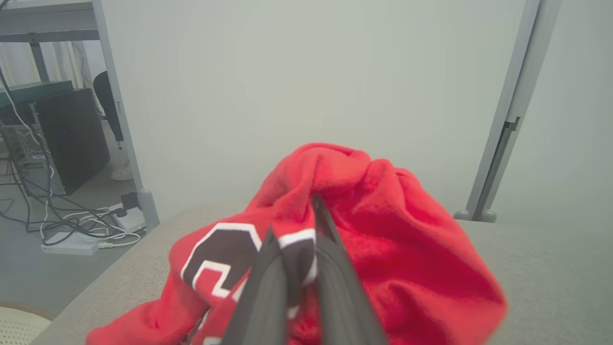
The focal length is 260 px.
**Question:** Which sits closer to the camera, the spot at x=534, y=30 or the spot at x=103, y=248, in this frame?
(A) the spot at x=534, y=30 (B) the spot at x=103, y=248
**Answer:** (A) the spot at x=534, y=30

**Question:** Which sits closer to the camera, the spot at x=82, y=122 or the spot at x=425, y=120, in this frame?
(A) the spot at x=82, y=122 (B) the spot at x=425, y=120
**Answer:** (B) the spot at x=425, y=120

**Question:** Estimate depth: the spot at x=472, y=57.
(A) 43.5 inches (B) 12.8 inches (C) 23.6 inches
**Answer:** (C) 23.6 inches

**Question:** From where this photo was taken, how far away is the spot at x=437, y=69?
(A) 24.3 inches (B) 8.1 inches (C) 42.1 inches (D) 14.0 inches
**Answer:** (A) 24.3 inches

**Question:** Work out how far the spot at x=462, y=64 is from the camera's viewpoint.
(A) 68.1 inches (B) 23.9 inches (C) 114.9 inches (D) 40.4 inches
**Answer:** (B) 23.9 inches

